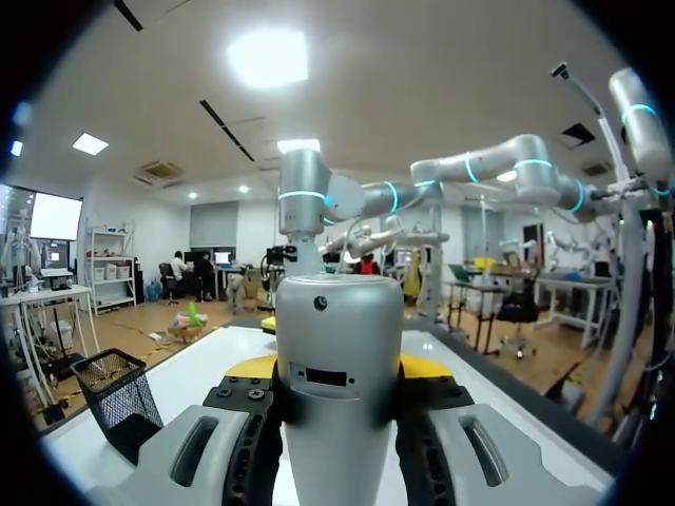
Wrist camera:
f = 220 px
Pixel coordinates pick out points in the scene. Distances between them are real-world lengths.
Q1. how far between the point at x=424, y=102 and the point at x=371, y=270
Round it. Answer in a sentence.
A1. The distance separating the point at x=424, y=102 and the point at x=371, y=270 is roughly 11 ft.

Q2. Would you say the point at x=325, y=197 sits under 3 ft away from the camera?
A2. Yes.

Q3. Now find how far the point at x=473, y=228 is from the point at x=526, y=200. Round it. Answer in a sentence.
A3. Measured in 3D, the distance from the point at x=526, y=200 to the point at x=473, y=228 is 16 ft.

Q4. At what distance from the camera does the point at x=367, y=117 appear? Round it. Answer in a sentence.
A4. In camera coordinates, the point at x=367, y=117 has a depth of 8 ft.

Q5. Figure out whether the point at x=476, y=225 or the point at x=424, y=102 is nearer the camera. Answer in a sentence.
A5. Out of the point at x=424, y=102 and the point at x=476, y=225, closest to the camera is the point at x=424, y=102.

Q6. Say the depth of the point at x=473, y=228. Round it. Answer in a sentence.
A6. The z-distance from the camera to the point at x=473, y=228 is 15 ft.

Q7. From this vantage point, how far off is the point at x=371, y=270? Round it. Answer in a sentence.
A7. Seen from the camera, the point at x=371, y=270 lies at a depth of 15 ft.

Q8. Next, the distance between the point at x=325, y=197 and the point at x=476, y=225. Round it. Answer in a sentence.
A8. From the point at x=325, y=197 to the point at x=476, y=225 it is 17 ft.

